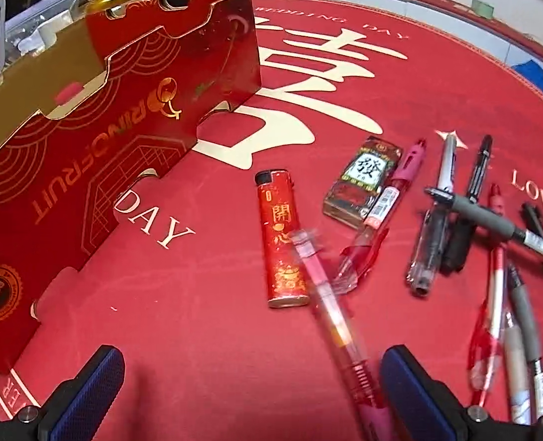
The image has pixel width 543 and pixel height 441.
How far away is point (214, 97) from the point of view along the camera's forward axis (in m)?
0.17

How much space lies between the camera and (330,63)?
0.21m

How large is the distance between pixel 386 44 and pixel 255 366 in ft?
0.90

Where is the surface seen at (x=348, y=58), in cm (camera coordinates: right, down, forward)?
(6.2, -13.1, 21.5)

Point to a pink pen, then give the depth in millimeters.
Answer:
[339, 345], 103 millimeters

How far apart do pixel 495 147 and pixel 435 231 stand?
100 mm

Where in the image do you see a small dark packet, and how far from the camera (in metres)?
(361, 181), 0.140 metres

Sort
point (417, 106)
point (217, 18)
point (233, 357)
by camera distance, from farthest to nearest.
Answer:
point (417, 106) > point (217, 18) > point (233, 357)

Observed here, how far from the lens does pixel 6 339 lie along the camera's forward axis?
0.10m

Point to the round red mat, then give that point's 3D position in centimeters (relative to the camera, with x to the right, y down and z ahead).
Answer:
[184, 370], at (-3.4, 5.8, 10.6)

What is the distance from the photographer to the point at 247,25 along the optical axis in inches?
6.24

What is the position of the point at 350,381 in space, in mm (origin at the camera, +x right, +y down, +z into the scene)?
(30, 57, 98)

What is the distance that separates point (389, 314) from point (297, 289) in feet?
0.13

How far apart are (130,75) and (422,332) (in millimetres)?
162

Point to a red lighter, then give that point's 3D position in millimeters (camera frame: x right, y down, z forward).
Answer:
(281, 240), at (4, 8, 126)

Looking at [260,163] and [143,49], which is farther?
[260,163]

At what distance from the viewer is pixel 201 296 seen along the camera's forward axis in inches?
4.80

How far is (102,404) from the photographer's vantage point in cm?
7.5

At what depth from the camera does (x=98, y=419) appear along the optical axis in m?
0.07

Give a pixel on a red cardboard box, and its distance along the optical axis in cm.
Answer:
[60,201], 10.9 cm

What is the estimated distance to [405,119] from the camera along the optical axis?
0.563 feet

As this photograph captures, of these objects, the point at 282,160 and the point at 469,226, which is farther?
the point at 282,160
